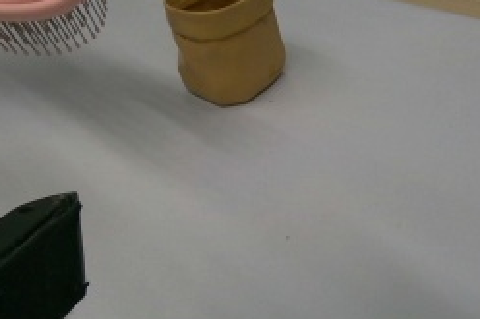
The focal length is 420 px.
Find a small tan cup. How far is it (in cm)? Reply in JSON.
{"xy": [223, 26], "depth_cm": 27.7}
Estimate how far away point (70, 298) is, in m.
0.081
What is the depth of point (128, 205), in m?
0.266
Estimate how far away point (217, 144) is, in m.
0.297
